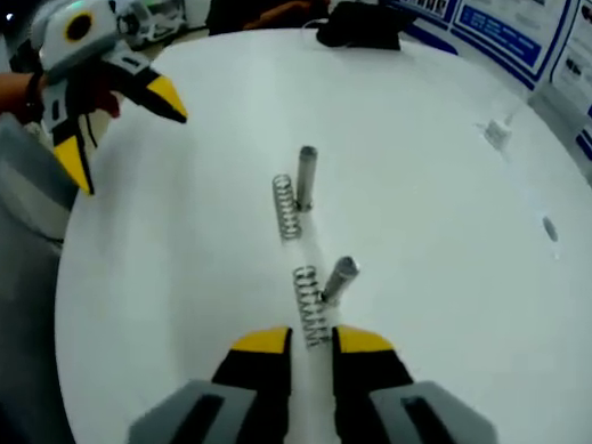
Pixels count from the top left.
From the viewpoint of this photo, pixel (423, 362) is 13 cm away.
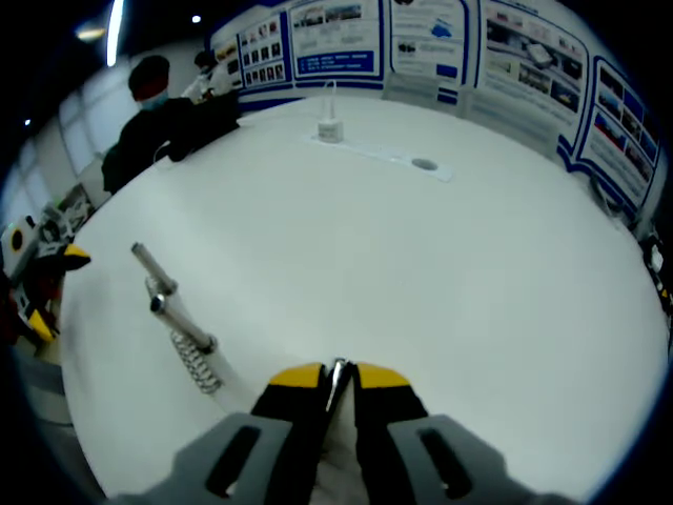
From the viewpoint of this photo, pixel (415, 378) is 11 cm away.
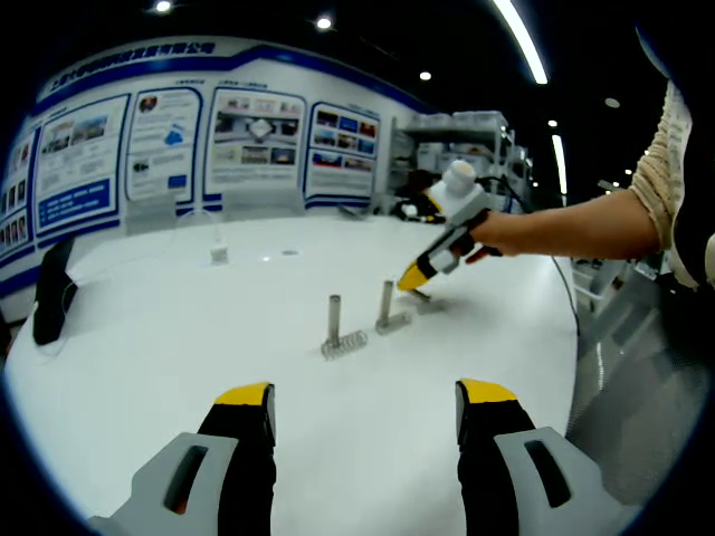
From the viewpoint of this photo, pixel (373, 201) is 264 cm away.
